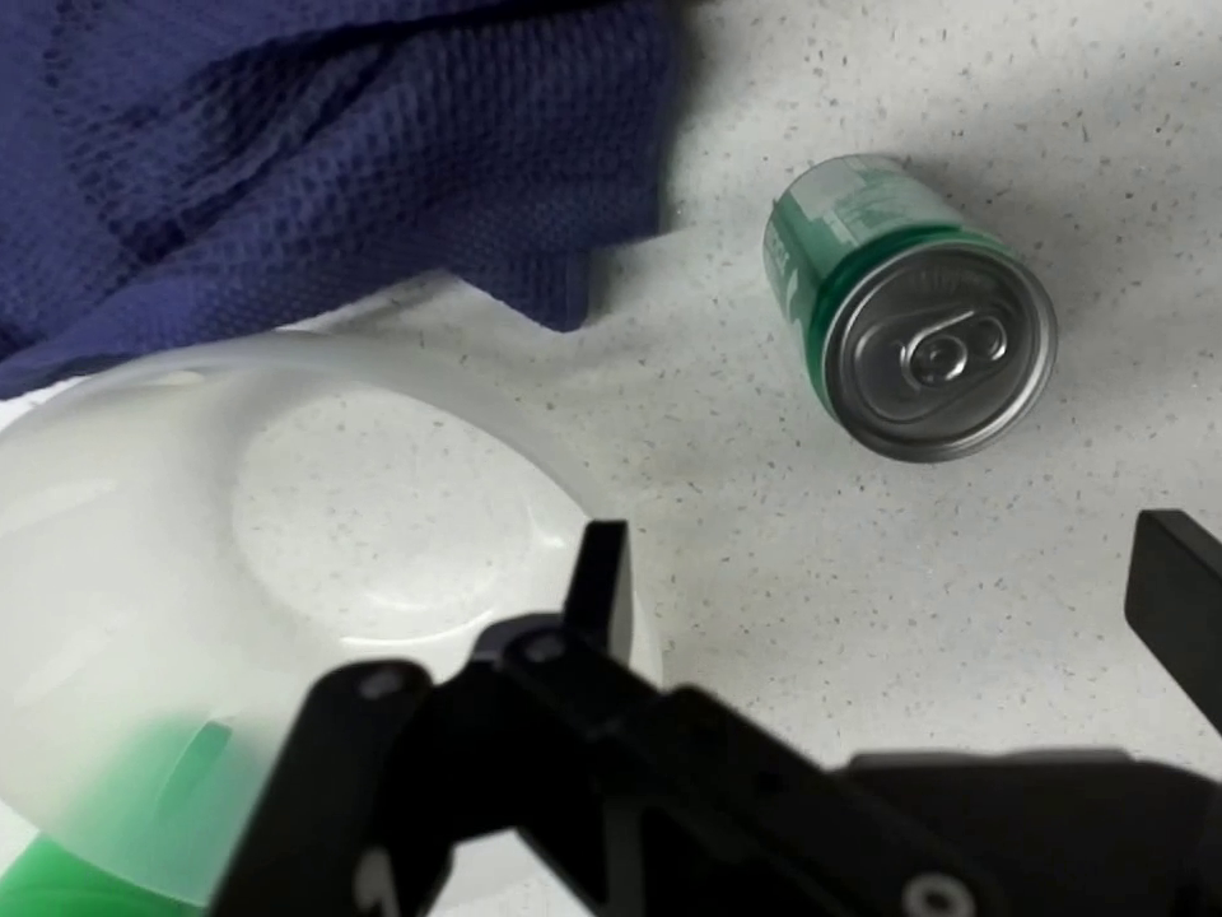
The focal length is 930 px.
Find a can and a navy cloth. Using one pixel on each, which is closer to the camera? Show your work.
Can: pixel (915, 303), depth: about 20.2 cm
Navy cloth: pixel (180, 167), depth: about 22.7 cm
Depths: 20.2 < 22.7
Answer: can
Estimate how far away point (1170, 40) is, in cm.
28.2
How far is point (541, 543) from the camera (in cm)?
35.0
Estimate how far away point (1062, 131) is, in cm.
29.3
